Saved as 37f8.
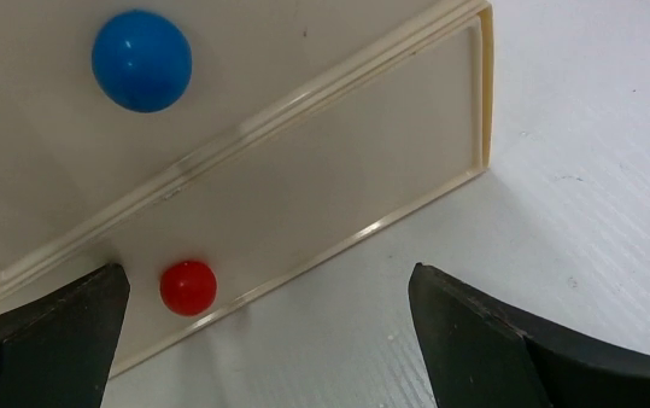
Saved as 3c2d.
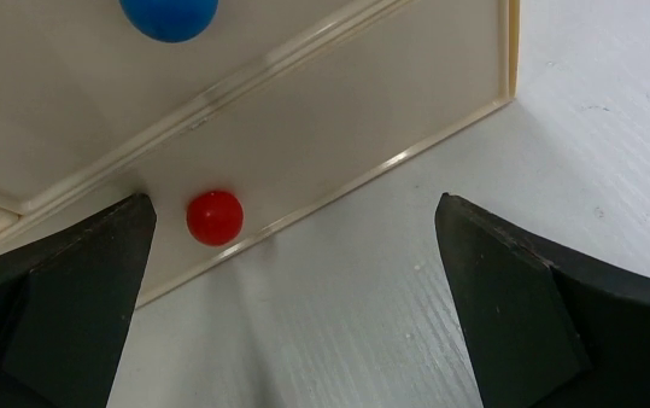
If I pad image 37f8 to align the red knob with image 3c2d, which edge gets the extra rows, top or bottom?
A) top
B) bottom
B
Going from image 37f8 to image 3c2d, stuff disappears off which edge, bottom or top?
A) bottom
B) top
B
